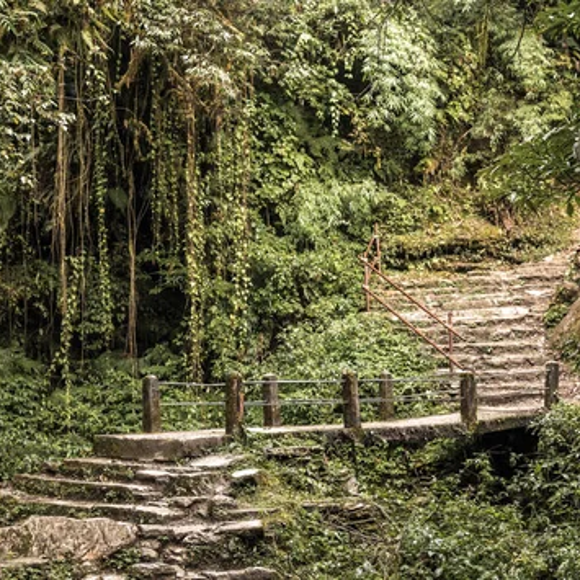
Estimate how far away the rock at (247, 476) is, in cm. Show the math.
Opposite edges: (229, 479), (261, 475)
Actual size ≈ 31.2 cm
Size in the image = √((261 - 229)² + (479 - 475)²) = 32 px
Focal length ≈ 990 px
Distance = focal length · actual size / size in the image = 990 · 31.2 / 32 = 965.2 cm
